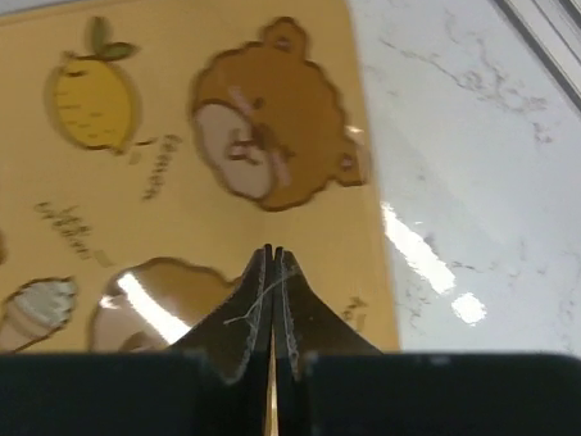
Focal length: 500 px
Is it the case that pixel column 420, row 167 is closer to the camera than pixel column 334, row 334? Reply YES or NO.
NO
what depth is pixel column 432, row 33 at
about 21.6 cm
Pixel column 253, row 41 or pixel column 404, row 31, farther from camera?
pixel column 404, row 31
